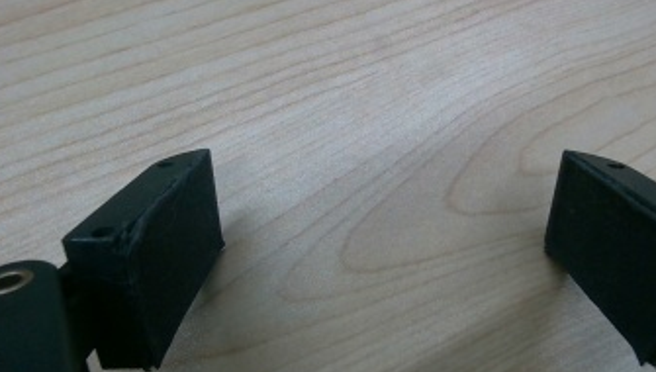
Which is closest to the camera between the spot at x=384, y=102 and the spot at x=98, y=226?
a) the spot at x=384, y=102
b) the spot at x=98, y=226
b)
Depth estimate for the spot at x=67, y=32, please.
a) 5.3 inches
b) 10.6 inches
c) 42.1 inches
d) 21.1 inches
a)
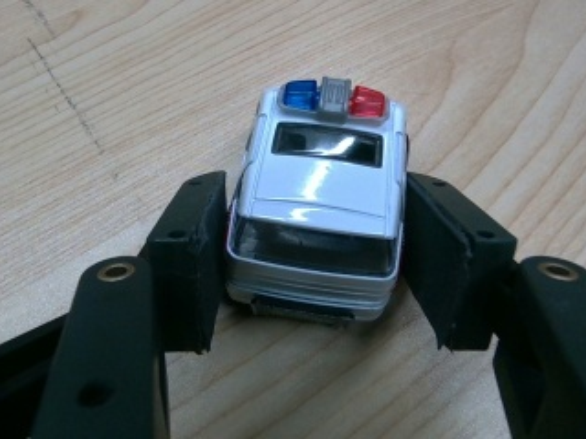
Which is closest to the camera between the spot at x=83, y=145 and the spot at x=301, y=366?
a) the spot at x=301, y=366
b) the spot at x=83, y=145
a)
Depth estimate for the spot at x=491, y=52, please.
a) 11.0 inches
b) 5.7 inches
b)
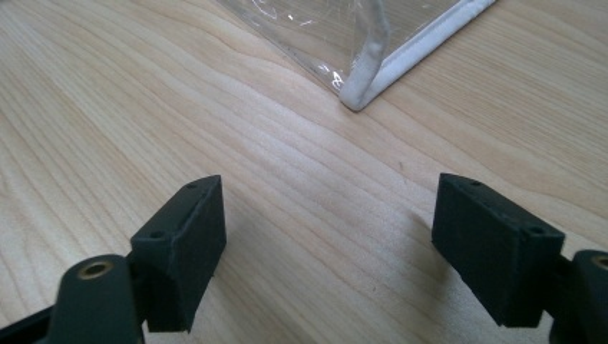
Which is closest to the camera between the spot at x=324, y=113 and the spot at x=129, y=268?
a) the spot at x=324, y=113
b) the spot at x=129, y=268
b)
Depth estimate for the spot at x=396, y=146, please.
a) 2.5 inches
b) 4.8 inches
b)
